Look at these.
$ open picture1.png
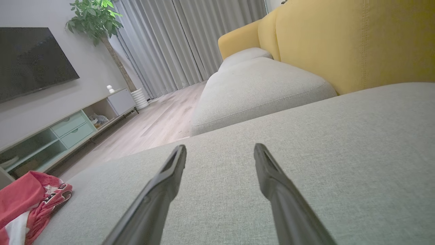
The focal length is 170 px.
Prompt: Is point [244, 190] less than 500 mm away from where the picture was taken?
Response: Yes.

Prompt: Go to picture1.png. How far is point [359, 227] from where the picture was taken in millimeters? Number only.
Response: 155

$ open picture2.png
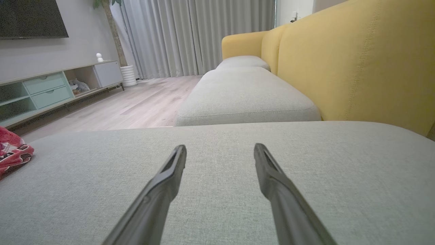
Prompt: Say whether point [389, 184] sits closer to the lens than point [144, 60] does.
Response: Yes.

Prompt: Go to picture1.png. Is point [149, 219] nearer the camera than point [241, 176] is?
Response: Yes.

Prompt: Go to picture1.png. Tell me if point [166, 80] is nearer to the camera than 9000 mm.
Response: Yes.

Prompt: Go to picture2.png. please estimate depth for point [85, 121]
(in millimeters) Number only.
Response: 1676

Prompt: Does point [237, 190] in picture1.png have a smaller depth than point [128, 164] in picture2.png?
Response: Yes.

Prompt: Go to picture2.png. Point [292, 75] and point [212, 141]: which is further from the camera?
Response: point [292, 75]

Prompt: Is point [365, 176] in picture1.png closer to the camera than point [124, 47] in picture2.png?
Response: Yes.

